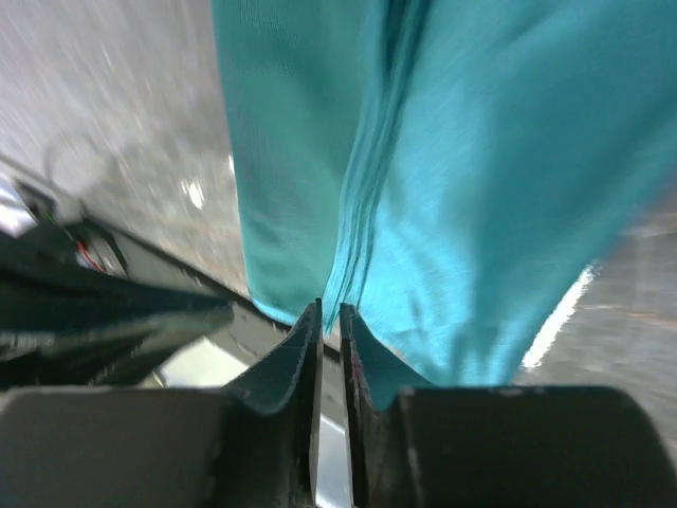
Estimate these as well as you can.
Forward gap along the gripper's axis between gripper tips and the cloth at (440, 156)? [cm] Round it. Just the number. 4
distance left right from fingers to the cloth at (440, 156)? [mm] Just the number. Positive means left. -39
